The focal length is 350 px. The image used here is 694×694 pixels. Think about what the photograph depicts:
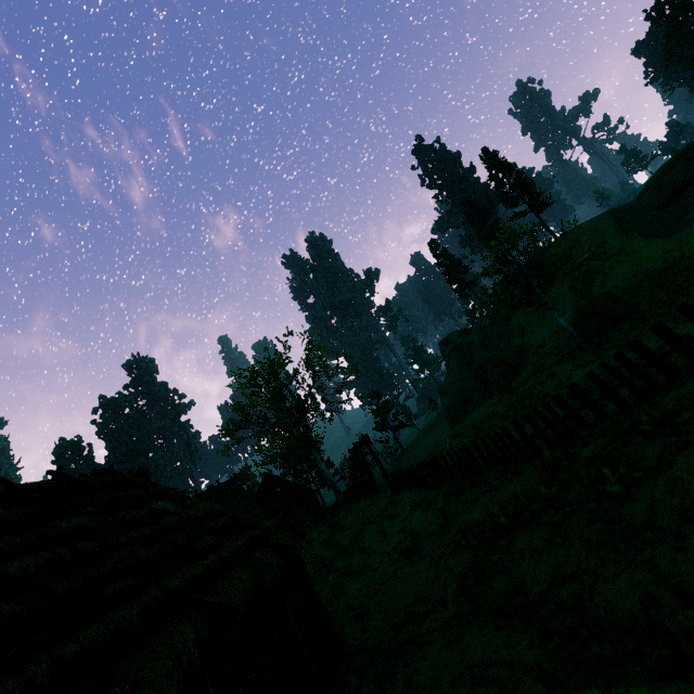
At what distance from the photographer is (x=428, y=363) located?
7606cm

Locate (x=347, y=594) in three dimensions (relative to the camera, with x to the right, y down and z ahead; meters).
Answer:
(0.02, 9.62, 13.47)

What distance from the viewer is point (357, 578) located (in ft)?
46.6

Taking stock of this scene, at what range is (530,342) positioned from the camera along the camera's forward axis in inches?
1571

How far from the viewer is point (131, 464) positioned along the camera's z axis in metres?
75.1

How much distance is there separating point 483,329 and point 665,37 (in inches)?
1843

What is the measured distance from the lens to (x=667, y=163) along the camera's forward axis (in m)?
32.7

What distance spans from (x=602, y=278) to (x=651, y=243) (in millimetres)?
4458

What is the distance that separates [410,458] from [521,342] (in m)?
20.6

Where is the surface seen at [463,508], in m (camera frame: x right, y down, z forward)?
(4.04, 5.58, 12.02)

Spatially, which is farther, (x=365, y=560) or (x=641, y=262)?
(x=641, y=262)

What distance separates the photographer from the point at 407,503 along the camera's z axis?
17.5 m

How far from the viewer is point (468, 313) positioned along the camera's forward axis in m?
70.0

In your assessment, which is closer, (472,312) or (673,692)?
(673,692)

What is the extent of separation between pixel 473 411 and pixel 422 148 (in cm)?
6191

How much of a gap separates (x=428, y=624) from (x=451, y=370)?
47.9 m

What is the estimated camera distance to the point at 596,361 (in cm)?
2022

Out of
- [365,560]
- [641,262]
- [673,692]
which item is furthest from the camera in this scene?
[641,262]

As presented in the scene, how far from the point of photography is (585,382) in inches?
677

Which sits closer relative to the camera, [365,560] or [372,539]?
[365,560]

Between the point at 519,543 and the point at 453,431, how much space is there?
97.9ft

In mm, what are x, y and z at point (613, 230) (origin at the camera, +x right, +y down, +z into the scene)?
(27211, -11915, 35469)

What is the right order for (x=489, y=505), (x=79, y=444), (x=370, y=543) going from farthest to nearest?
1. (x=79, y=444)
2. (x=370, y=543)
3. (x=489, y=505)
